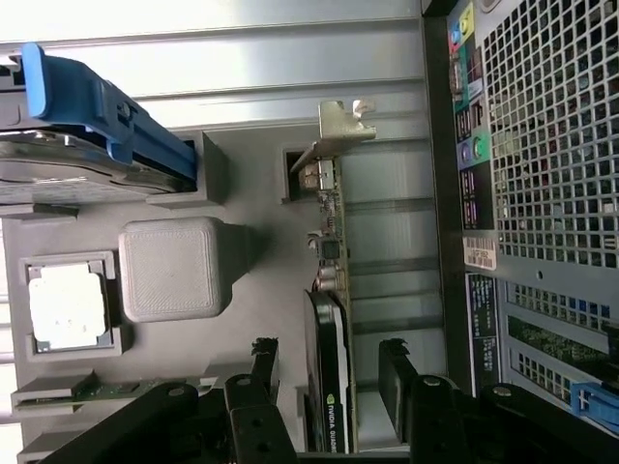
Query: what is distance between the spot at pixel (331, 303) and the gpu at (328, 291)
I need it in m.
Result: 0.006
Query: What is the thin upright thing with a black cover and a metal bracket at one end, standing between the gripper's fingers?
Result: An NVIDIA Quadro graphics card
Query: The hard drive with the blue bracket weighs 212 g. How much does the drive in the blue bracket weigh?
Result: 212 g
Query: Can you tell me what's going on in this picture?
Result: A black gripper is poised around a graphics card standing in a grey holder with other computer parts, next to a computer case with a mesh panel.
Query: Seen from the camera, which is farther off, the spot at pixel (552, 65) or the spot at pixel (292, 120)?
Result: spot at pixel (292, 120)
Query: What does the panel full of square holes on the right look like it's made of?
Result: It looks like it's made of metal.
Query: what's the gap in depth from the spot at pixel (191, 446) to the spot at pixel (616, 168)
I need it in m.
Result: 0.030
